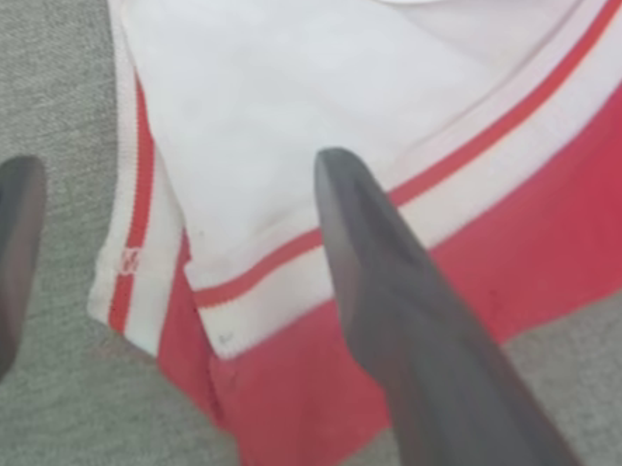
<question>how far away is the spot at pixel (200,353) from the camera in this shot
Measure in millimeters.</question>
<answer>Depth: 145 millimeters.</answer>
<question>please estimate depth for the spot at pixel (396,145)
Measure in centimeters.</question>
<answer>Approximately 16 centimeters.</answer>
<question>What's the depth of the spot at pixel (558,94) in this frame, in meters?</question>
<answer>0.17 meters.</answer>
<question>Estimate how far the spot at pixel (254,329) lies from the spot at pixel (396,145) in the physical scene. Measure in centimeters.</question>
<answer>Roughly 5 centimeters in a straight line.</answer>
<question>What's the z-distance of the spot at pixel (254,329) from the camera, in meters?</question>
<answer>Roughly 0.14 meters.</answer>
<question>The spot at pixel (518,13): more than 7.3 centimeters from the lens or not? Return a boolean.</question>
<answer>True</answer>
